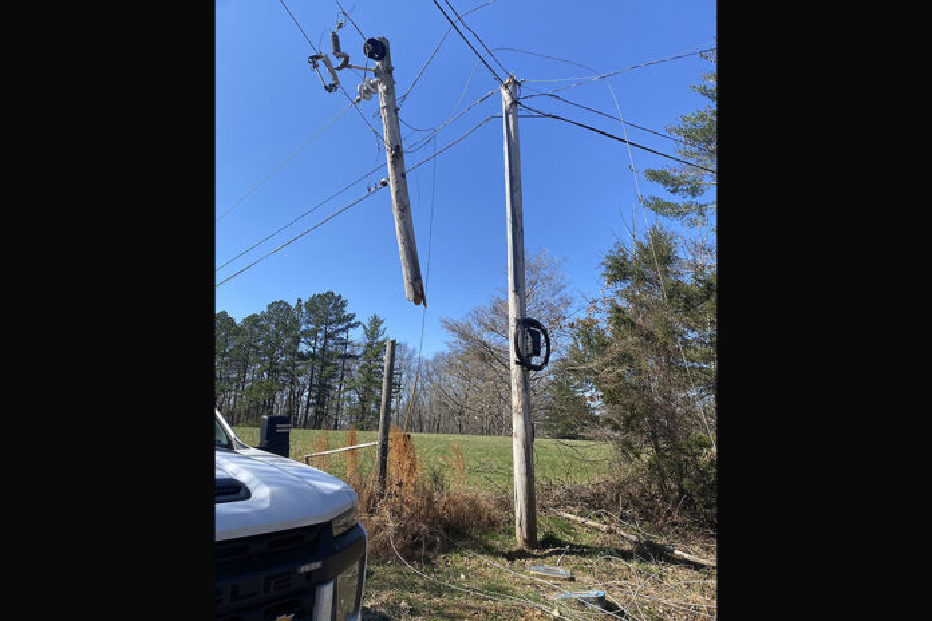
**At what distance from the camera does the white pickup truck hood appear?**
3.68 m

